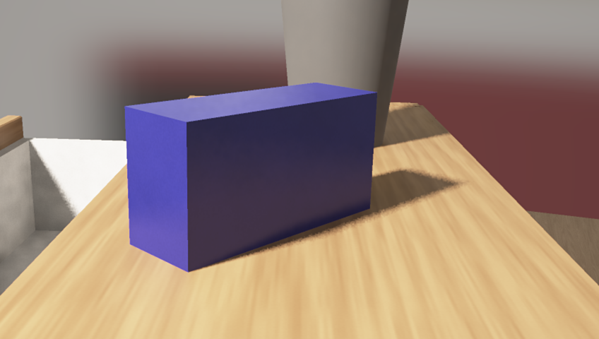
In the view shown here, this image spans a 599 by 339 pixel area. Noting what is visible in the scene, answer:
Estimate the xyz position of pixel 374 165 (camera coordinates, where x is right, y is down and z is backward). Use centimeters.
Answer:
(4.1, -0.2, -37.8)

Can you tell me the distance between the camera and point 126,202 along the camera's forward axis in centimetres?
30.3

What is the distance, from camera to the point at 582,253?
388.5 cm

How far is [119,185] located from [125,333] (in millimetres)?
145

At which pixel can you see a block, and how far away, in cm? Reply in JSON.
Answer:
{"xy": [246, 169], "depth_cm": 24.4}

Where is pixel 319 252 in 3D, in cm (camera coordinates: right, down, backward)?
(0.7, 3.1, -25.5)

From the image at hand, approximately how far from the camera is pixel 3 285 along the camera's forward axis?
1.551ft

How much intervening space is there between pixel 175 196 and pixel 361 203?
0.321 ft

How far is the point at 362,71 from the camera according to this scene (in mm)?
393

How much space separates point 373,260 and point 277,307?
0.051 m

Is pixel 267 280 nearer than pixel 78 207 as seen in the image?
Yes

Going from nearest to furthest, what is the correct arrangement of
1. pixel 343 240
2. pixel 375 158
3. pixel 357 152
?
pixel 343 240 < pixel 357 152 < pixel 375 158

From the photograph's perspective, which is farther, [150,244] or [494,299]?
[150,244]

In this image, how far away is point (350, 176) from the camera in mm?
290

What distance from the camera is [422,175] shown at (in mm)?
362

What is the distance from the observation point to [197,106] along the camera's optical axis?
246mm

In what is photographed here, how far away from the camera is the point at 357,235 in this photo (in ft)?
0.896

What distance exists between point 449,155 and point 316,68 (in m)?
0.095
